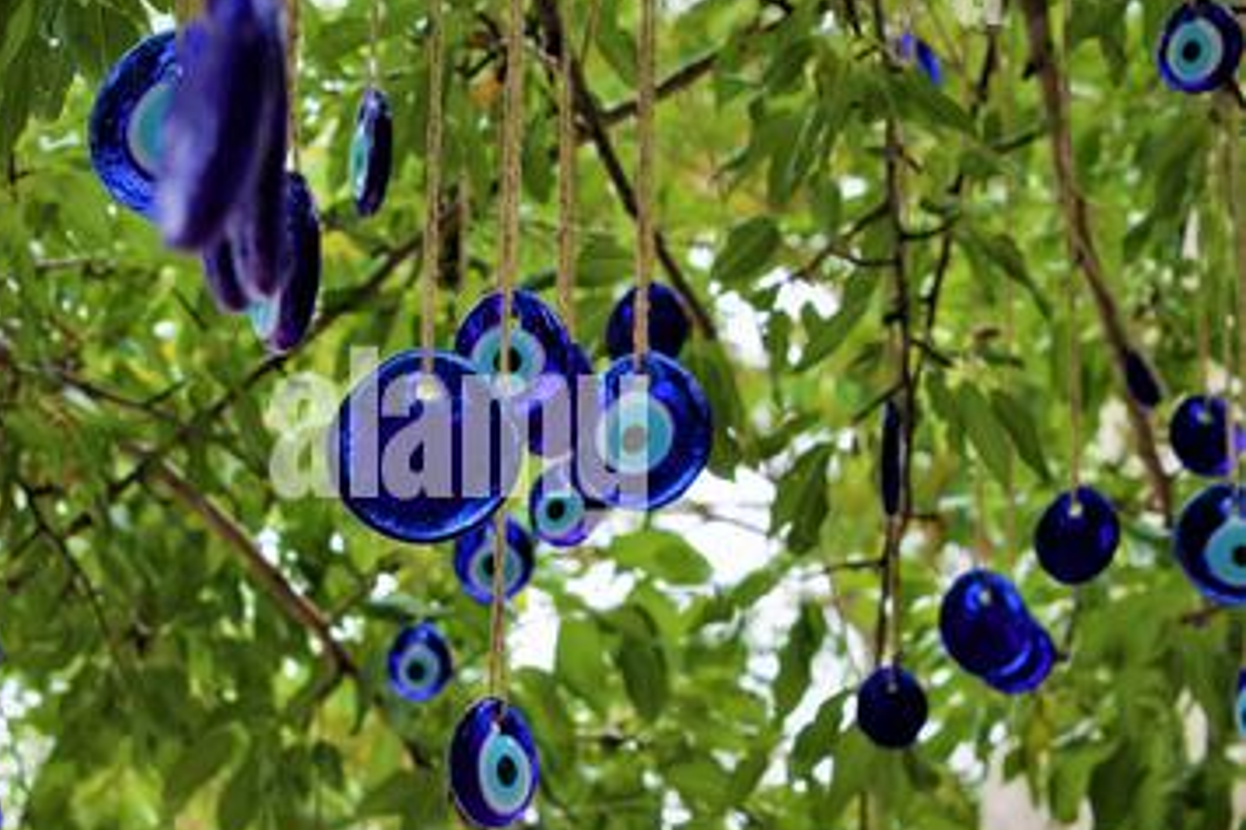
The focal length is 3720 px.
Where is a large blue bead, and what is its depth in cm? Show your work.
Pixel: (425, 450)
Edge pixels: (348, 506), (495, 393)
Size in the image = sqrt((495 - 348)^2 + (506 - 393)^2) = 185 px
Physical size ≈ 6.7 cm
Depth = focal length * physical size / size in the image = 3720 * 6.7 / 185 = 134.7 cm
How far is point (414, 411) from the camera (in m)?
1.340
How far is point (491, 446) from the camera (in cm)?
134.7
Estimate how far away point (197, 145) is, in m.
1.034
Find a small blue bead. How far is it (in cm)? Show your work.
Pixel: (491, 765)
Edge pixels: (491, 698), (491, 828)
Size in the image = 828 - 698 = 130 px
Physical size ≈ 5.1 cm
Depth = focal length * physical size / size in the image = 3720 * 5.1 / 130 = 145.9 cm
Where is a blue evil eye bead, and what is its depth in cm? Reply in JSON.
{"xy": [222, 113], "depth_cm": 103.8}
